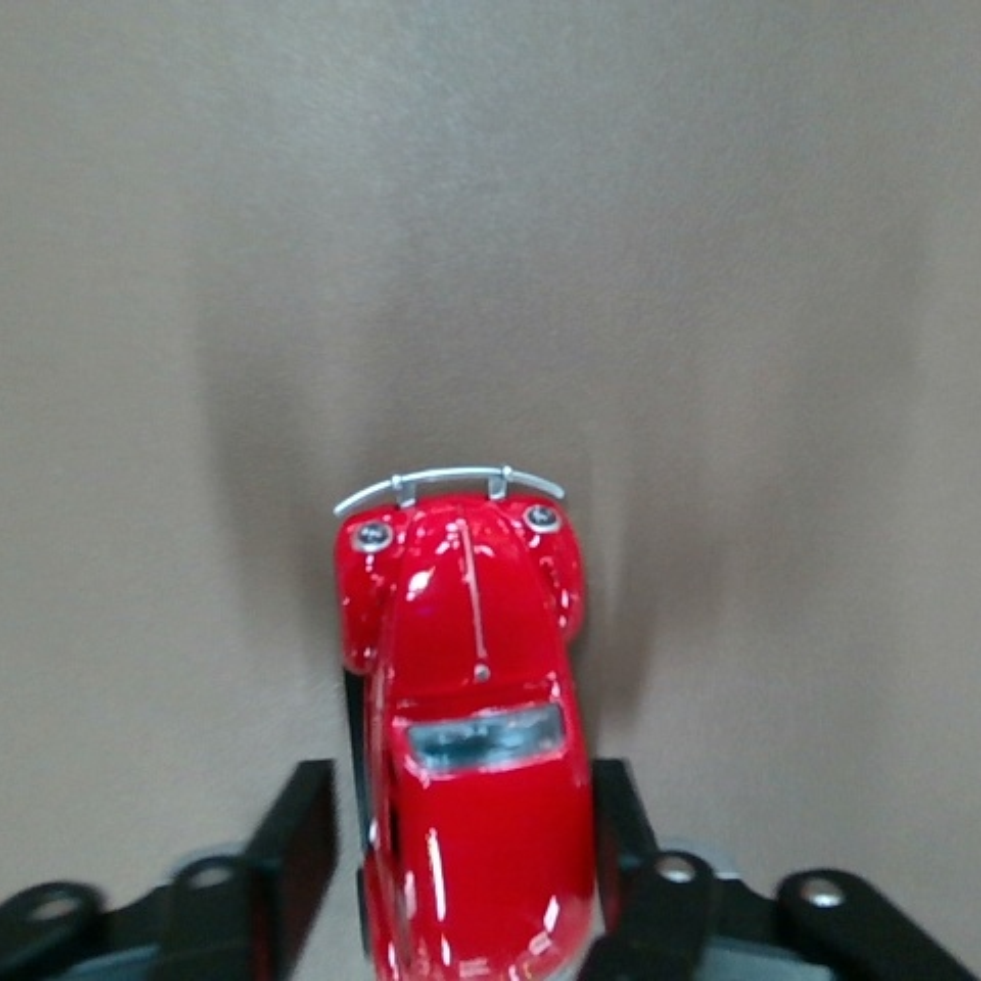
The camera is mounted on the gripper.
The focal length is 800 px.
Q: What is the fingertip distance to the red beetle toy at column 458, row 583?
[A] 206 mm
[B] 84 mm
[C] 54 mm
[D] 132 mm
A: C
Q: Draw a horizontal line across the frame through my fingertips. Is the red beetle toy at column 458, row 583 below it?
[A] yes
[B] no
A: B
